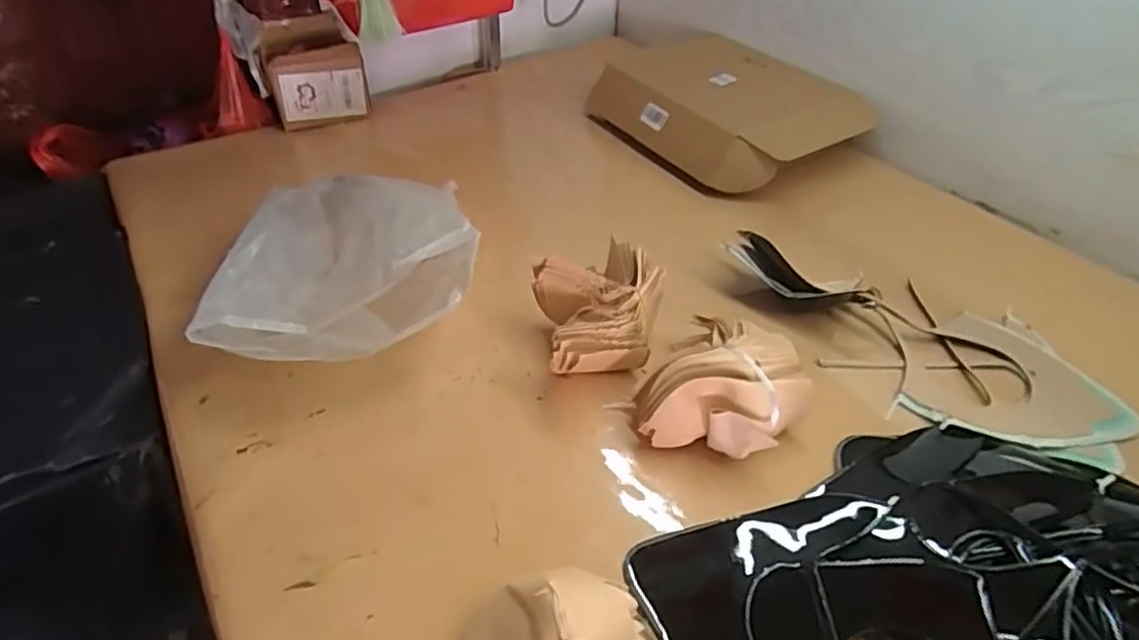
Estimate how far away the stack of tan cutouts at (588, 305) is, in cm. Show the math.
Endpoints: (611, 237), (610, 371)
Physical size: about 14.1 cm
Size in pixels = sqrt((611 - 610)^2 + (371 - 237)^2) = 134 px
Focal length: about 640 px
Depth = focal length * physical size / size in pixels = 640 * 14.1 / 134 = 67.3 cm
